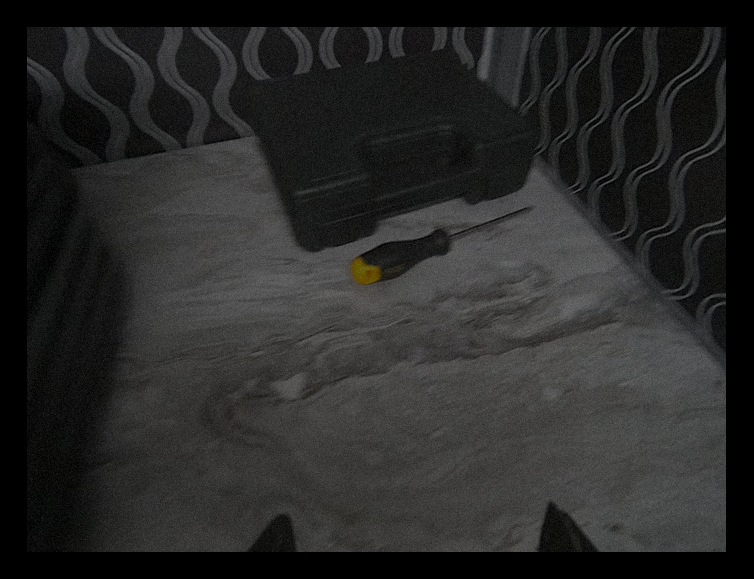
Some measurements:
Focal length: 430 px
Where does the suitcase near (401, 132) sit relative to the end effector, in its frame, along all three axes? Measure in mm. Go 28 millimetres to the left, 41 millimetres up and 343 millimetres forward.
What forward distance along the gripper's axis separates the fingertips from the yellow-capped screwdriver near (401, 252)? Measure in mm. It's 262 millimetres.
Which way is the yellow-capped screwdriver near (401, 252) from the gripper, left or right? Going by the photo, left.
